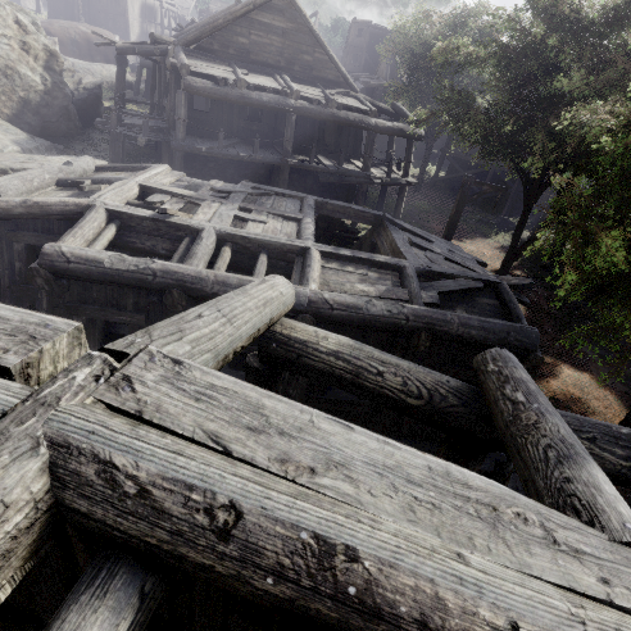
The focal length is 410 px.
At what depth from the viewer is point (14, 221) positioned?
8931 mm

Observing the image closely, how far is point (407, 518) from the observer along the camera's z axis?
140cm

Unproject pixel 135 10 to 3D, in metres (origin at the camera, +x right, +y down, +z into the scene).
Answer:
(-22.38, -37.72, 55.35)

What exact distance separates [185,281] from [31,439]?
5.92 m

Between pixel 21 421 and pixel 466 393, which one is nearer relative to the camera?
pixel 21 421

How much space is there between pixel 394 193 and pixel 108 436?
32131mm

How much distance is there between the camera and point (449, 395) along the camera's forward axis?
372 centimetres

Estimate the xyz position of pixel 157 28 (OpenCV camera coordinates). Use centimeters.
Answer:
(-2180, -3934, 6106)

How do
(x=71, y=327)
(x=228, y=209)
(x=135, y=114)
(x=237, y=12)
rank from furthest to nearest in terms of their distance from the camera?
(x=135, y=114), (x=237, y=12), (x=228, y=209), (x=71, y=327)

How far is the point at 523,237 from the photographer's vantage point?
2717 cm

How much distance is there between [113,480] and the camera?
131 centimetres

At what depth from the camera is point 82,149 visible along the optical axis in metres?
22.7

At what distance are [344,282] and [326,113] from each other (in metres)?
13.7

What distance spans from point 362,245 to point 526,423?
46.3ft

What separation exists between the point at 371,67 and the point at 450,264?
59.8 m

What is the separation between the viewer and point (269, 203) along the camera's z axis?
11.5 meters

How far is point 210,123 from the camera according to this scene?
64.6 ft

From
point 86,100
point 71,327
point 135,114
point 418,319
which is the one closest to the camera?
point 71,327

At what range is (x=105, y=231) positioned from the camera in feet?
27.5

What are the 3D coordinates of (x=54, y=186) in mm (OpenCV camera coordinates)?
(-6425, -3133, 10618)

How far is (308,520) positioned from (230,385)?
0.72 meters

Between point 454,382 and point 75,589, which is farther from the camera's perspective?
point 454,382

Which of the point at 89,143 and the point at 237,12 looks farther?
the point at 89,143
